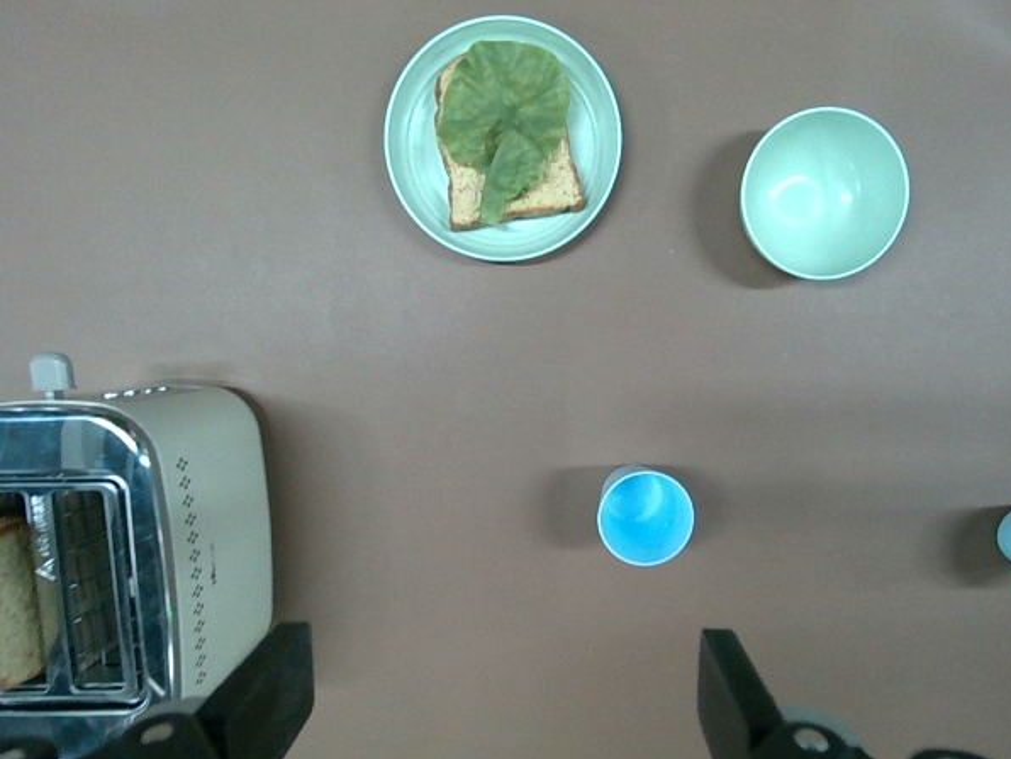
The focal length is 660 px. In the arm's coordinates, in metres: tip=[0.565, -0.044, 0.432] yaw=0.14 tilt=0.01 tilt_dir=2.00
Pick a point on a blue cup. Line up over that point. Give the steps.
Blue cup: pixel (647, 510)
Spot straight below the gripper: (539, 445)
Error right in the picture ≈ 0.098 m
Error up in the picture ≈ -0.060 m
Picture right, in the arm's axes = (cos(yaw), sin(yaw)) = (cos(0.14), sin(0.14)) = (0.990, 0.140)
Picture up, in the arm's axes = (-sin(yaw), cos(yaw)) = (-0.140, 0.990)
Move = error right × picture right + error up × picture up = 0.098 × (0.990, 0.140) + (-0.060) × (-0.140, 0.990) = (0.105, -0.046) m
New position = tip + move = (0.565, -0.044) + (0.105, -0.046) = (0.670, -0.090) m
Distance to move = √(0.105² + (-0.046)²) = 0.115 m
Lined up already (within 0.02 m)? 0.115 ≥ 0.02, so no
